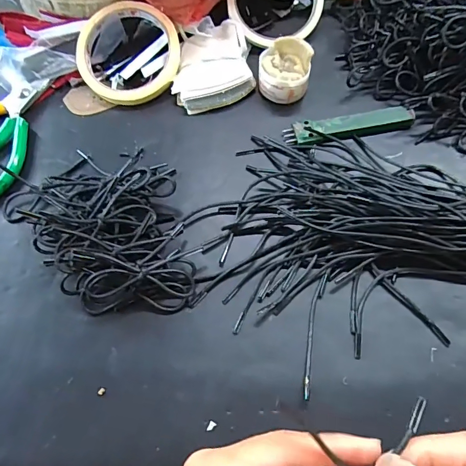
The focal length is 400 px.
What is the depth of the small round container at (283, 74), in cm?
35.1
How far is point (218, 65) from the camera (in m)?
0.354
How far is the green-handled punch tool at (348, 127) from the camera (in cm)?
34.0
